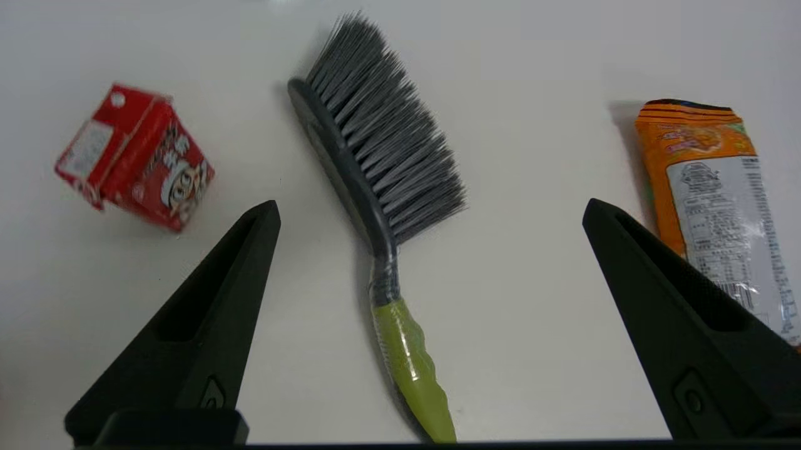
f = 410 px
Query: depth of the small red drink carton
(in inches)
Result: 7.2 inches.
Query: Estimate the small red drink carton's real width, not how big it looks in the image. (in inches)
Result: 2.0 inches.
Query: how far apart the small red drink carton at (135, 165) and the lime-green handle at (410, 360)
(in inches)
Result: 7.1 inches.
Query: Let me know the depth of the lime-green handle. (in inches)
Result: 9.8 inches.
